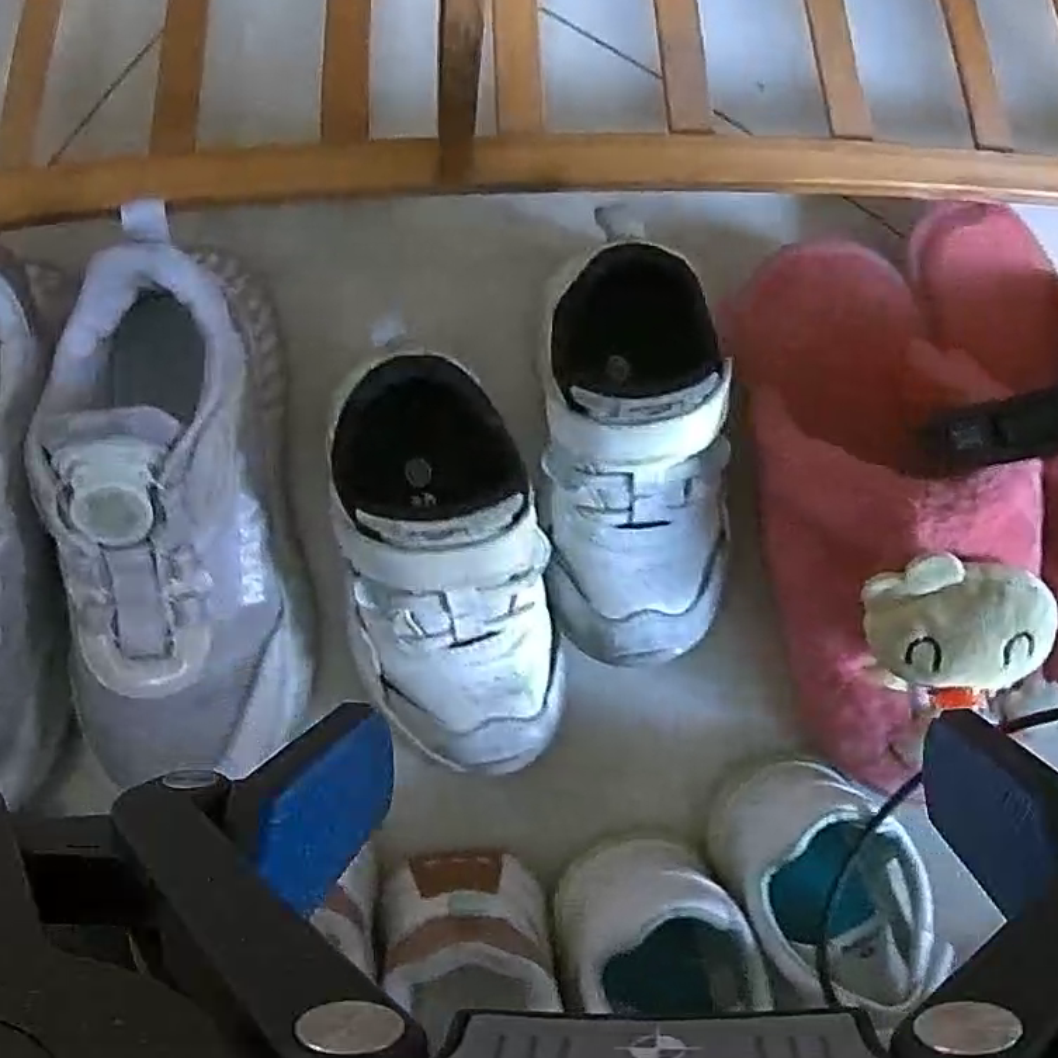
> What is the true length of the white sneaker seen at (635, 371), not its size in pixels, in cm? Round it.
14
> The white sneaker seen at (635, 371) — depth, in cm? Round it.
33
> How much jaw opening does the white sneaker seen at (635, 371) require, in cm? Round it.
6
